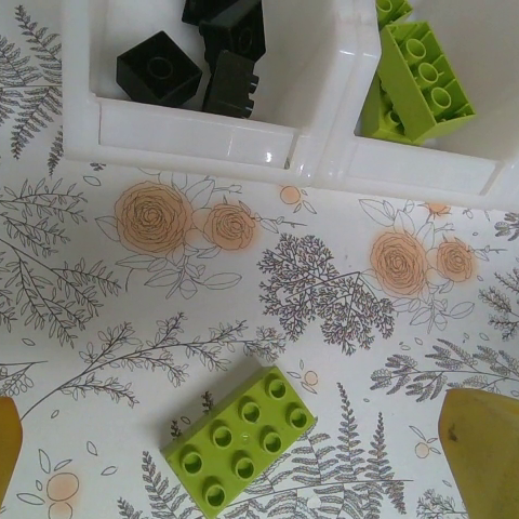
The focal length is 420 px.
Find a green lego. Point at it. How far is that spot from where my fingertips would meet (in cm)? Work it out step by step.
Where the fingertips would meet: at (229, 414), depth: about 9.4 cm
Green lego: at (237, 440), depth: about 18.1 cm
Ahead = object depth - fingertip depth = 18.1 - 9.4 = 8.7 cm
Right of the fingertips: about 0.5 cm
Down from the fingertips: about 4.4 cm
Total distance = sqrt(ahead^2 + right^2 + down^2) = sqrt(8.7^2 + 0.5^2 + 4.4^2) = 9.8 cm
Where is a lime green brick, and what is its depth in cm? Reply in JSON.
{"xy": [382, 123], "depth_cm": 24.7}
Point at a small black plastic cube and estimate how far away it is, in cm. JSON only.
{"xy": [156, 72], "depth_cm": 21.4}
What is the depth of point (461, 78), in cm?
26.7
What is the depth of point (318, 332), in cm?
22.6
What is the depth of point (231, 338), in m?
0.213
